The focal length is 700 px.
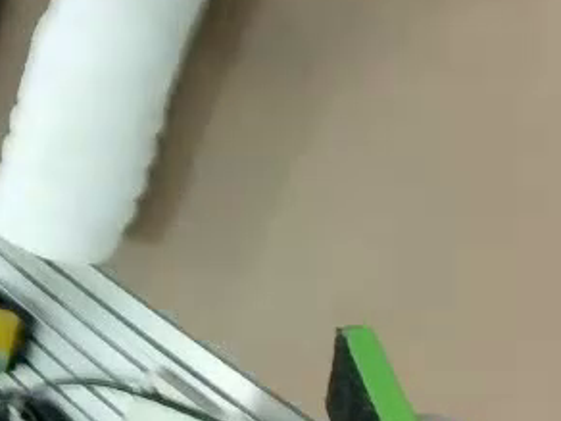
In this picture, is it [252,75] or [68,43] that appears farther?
[252,75]

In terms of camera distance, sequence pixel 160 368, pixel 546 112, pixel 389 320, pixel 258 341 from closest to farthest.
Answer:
1. pixel 546 112
2. pixel 389 320
3. pixel 258 341
4. pixel 160 368

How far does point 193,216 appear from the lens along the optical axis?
416 millimetres

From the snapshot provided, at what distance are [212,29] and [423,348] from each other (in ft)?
0.71

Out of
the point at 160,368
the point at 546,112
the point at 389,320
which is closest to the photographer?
the point at 546,112

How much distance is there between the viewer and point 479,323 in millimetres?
348

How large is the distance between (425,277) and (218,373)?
0.29 meters

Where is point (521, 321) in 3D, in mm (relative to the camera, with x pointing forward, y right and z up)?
(338, 123, -56)

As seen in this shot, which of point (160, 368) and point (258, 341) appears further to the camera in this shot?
point (160, 368)

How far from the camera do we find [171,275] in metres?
0.43

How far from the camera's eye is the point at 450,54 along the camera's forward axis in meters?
0.34

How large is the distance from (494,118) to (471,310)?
0.10 metres

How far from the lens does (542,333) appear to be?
0.33m

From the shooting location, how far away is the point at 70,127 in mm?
362

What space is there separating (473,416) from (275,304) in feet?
0.42

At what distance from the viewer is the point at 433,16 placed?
1.130 feet

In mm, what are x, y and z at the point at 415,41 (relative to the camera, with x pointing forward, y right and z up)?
(350, 72, 86)

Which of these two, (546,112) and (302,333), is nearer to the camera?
(546,112)

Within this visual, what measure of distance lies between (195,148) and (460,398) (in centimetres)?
20.9

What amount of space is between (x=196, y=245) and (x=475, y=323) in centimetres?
17.0

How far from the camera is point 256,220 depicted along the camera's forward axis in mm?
399

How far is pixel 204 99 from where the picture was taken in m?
0.41

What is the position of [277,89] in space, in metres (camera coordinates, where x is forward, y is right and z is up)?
(0.386, -0.001, 0.067)
